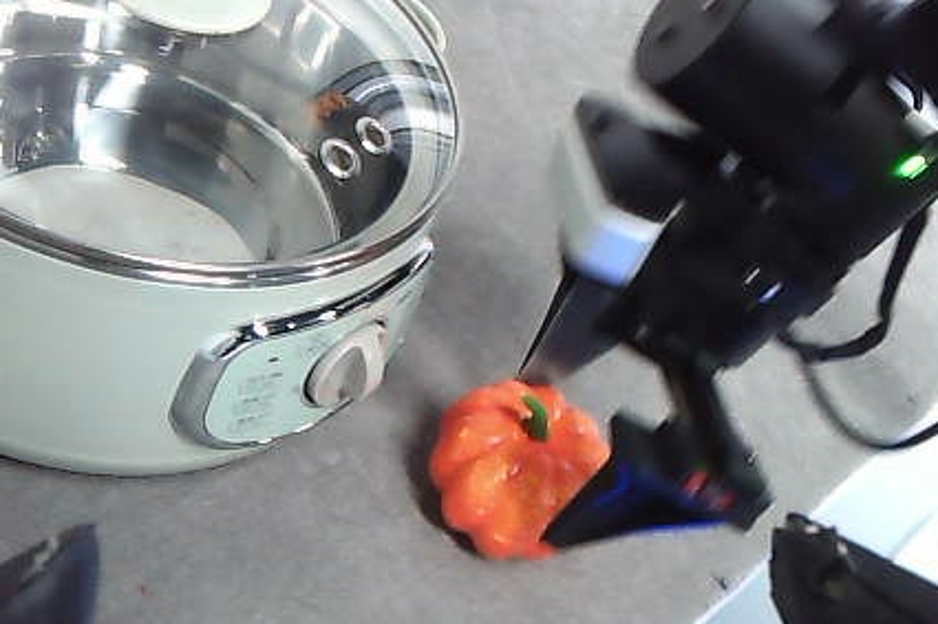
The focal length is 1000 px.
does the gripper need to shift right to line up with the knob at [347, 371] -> No.
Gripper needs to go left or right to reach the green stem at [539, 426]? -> right
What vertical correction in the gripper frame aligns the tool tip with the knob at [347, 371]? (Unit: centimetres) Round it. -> down by 7
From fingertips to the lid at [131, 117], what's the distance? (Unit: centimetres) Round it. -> 41
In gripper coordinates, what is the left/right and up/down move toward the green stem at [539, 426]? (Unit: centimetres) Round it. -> right by 4, down by 11
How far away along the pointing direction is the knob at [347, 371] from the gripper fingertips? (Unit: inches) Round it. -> 9
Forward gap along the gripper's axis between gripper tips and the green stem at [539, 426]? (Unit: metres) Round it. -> 0.29
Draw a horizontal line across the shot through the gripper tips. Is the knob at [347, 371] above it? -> Yes.
